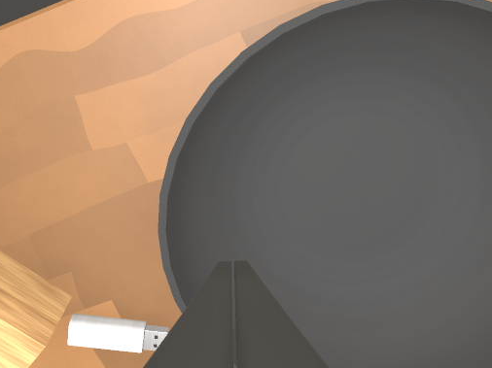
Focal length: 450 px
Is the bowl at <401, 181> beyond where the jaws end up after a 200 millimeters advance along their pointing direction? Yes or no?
no
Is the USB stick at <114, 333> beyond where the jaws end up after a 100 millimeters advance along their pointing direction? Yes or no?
no
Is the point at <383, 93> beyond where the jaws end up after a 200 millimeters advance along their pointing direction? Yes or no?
no
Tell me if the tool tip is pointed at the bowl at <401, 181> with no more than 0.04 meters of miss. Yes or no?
no
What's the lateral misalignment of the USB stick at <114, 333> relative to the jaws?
6 centimeters to the left
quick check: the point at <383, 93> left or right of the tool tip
right
